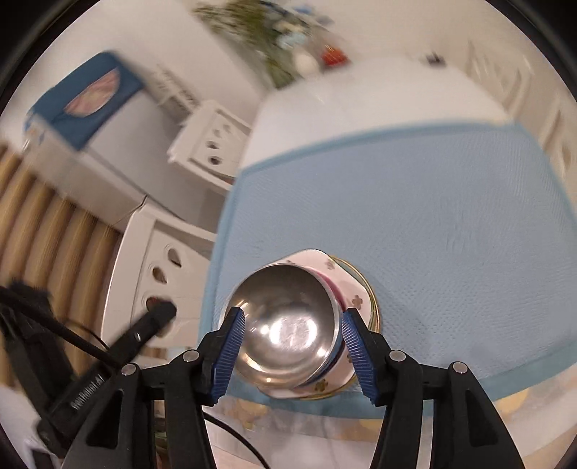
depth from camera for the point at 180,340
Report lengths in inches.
Around 17.0 in
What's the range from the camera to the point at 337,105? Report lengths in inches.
Around 19.8 in
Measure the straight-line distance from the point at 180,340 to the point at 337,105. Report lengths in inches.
Around 28.1 in
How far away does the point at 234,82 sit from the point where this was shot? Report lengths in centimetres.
Around 63.6 cm
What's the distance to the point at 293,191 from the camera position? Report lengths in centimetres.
Around 41.3 cm
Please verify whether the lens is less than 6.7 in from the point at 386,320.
No
